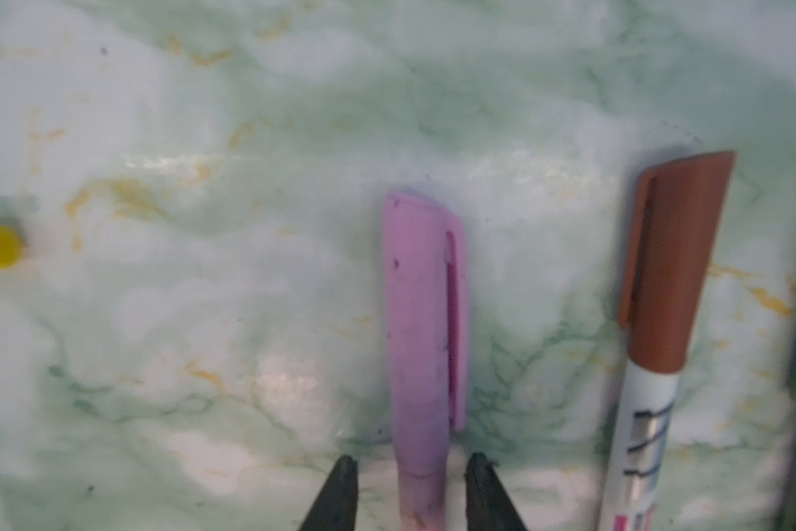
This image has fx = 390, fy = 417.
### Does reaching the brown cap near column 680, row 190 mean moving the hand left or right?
right

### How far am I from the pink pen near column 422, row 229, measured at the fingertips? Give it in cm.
roughly 6.0 cm

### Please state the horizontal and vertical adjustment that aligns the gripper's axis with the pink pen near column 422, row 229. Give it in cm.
0.4 cm to the right / 5.9 cm up

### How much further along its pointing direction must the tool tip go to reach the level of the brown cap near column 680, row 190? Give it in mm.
roughly 9 mm

